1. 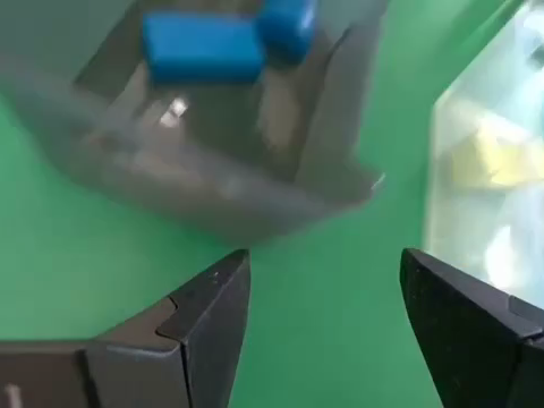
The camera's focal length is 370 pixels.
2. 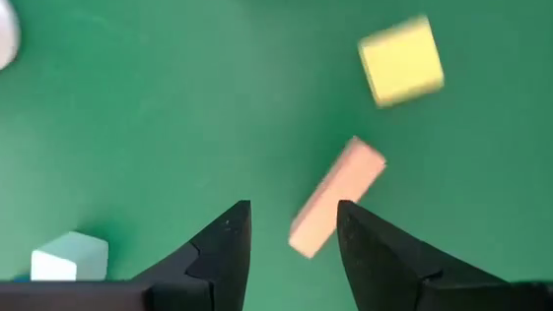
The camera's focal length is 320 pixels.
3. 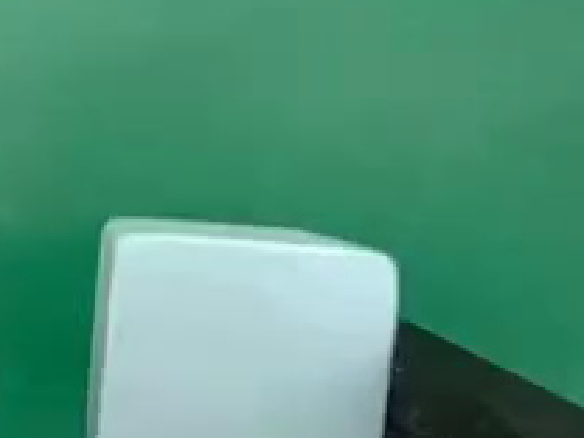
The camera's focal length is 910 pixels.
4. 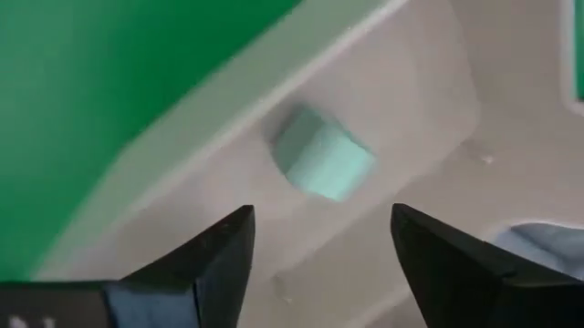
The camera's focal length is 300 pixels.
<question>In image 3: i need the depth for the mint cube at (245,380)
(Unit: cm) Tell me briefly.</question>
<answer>Roughly 9.7 cm.</answer>
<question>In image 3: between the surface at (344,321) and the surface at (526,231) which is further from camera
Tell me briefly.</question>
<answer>It's the surface at (526,231).</answer>
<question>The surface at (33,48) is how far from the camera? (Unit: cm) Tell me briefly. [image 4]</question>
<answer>10.4 cm.</answer>
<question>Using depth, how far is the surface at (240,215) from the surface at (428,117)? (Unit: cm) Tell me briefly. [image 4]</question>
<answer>The distance is about 13.8 cm.</answer>
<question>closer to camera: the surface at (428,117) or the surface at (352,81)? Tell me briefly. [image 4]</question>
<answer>Pretty sure it's the surface at (352,81).</answer>
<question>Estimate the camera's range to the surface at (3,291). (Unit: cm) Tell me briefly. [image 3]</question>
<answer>Depth: 11.5 cm.</answer>
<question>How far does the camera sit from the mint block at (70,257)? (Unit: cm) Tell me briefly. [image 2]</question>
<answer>Looks like 18.4 cm.</answer>
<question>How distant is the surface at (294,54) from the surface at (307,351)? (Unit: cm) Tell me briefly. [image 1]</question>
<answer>My estimate is 17.6 cm.</answer>
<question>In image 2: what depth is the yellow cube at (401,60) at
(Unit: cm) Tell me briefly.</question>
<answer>14.8 cm from the camera.</answer>
